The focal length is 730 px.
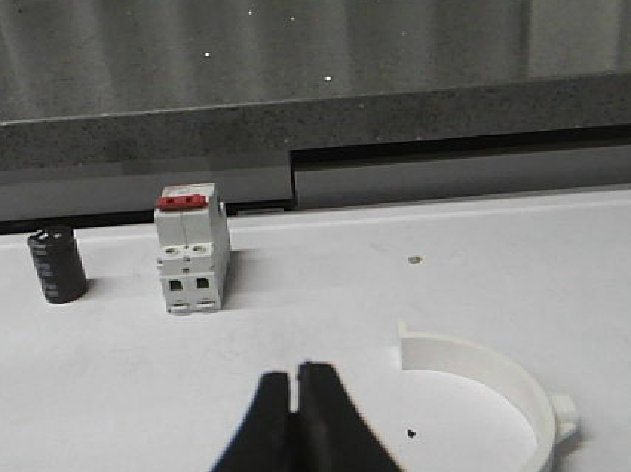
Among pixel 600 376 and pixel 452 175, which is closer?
pixel 600 376

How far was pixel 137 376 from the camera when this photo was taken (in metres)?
0.420

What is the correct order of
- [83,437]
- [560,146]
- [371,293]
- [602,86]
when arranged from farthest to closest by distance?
[560,146] → [602,86] → [371,293] → [83,437]

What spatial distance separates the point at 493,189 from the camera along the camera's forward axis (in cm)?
58.6

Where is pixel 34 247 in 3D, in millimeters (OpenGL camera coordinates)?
(-184, -7, -476)

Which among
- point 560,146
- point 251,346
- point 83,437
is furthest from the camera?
point 560,146

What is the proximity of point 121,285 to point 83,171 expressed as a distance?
0.112m

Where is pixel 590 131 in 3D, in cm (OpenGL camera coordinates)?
(21.2, 8.1, -57.6)

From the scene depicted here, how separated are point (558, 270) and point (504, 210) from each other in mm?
92

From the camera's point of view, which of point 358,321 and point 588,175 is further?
point 588,175

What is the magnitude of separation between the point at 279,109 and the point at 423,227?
0.456 ft

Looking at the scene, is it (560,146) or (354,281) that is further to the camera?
(560,146)

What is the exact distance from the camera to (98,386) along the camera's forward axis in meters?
0.414

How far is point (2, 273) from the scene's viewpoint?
540 mm

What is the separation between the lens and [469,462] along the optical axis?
344 millimetres

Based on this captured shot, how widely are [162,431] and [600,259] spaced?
30.1cm

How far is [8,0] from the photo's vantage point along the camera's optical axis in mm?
1021

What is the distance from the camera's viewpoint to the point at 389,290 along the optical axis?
0.479 m

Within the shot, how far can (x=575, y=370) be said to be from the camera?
0.396 metres

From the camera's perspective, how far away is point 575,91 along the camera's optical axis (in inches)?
20.86

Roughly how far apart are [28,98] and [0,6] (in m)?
0.493

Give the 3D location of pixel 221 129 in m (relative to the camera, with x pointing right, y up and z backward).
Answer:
(-0.070, 0.079, -0.543)

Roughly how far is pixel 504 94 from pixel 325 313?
21.1 cm
